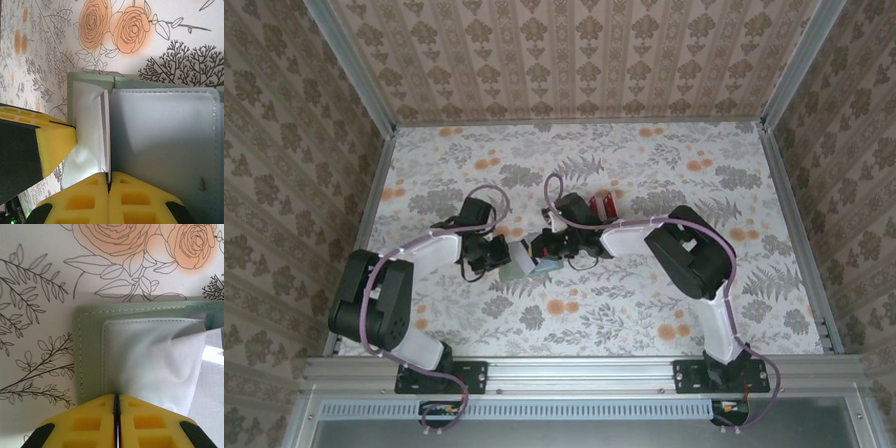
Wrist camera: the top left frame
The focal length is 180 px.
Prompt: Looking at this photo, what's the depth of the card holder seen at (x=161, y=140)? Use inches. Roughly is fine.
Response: That's 3 in.

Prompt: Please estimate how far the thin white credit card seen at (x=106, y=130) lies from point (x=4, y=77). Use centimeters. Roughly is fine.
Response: The distance is about 37 cm.

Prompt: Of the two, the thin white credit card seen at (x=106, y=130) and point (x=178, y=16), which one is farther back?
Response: The farther one is the thin white credit card seen at (x=106, y=130).

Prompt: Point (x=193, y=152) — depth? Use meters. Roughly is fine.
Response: Somewhere near 0.08 m.

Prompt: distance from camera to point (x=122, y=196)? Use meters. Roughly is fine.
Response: Its depth is about 0.07 m.

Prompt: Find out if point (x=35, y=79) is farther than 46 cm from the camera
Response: no

